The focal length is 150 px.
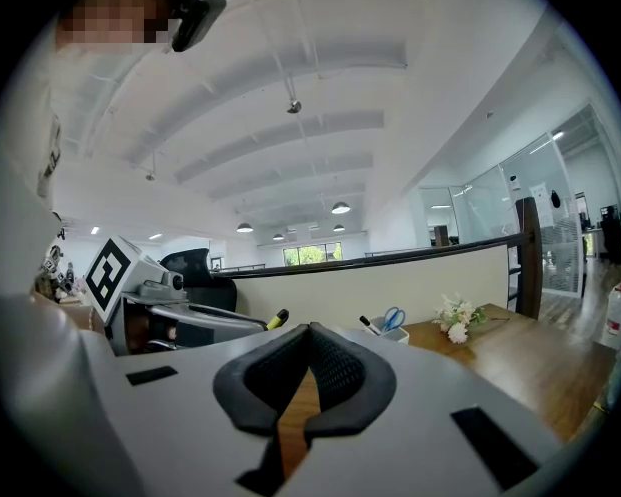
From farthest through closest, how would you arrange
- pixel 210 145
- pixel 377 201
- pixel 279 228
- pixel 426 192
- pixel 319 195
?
pixel 279 228 > pixel 319 195 > pixel 377 201 > pixel 426 192 > pixel 210 145

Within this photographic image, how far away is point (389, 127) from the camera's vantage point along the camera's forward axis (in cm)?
233.7

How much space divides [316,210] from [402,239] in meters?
3.141

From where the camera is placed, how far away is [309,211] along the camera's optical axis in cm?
548.7

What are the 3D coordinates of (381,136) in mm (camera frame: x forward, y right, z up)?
(2751, 1593, 2523)

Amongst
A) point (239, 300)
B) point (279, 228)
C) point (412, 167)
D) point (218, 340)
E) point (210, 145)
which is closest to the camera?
point (218, 340)

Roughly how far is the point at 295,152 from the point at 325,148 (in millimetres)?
704

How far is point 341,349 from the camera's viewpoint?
0.229 feet

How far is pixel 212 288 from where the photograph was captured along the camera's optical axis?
59.7 cm

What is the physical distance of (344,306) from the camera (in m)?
0.580

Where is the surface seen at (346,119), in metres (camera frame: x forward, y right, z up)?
(2.437, 0.717, 2.585)

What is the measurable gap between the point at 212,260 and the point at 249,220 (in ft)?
6.872

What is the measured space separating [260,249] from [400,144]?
210.43 inches

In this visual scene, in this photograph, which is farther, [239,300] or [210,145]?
[210,145]

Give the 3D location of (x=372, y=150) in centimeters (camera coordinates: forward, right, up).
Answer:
(316.8, 151.7, 240.6)

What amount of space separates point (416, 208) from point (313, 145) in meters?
2.708

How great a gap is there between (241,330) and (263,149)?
3.786m

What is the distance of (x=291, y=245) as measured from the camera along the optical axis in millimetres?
5599

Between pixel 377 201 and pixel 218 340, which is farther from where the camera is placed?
pixel 377 201

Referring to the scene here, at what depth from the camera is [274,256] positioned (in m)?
5.526

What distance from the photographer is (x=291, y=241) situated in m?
5.644

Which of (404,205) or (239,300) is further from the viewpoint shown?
(404,205)

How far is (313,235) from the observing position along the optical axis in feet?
18.307
